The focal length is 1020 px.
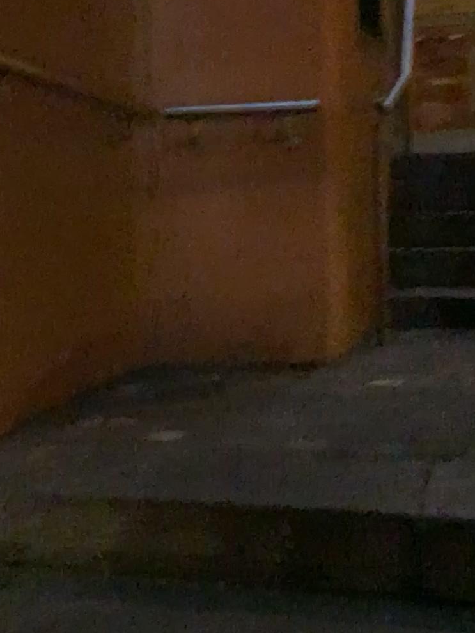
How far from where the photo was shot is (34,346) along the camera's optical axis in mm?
2588

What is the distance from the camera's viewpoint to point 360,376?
9.79 feet

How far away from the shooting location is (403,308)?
4.01 m

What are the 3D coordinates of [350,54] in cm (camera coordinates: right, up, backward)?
(37, 85, -325)

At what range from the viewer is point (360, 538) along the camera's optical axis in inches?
74.6

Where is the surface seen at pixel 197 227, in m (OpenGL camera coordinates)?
(-0.13, 0.29, -3.32)

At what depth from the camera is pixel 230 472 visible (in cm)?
210

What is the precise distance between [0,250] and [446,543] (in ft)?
4.00

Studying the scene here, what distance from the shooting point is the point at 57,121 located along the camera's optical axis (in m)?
2.69

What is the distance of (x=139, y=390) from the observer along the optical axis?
2.88 meters

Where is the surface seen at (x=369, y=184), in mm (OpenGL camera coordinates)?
(449, 448, -3442)

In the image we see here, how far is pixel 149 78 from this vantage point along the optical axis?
327 cm

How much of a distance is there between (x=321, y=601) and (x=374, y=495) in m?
0.21

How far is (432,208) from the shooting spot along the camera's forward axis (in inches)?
185
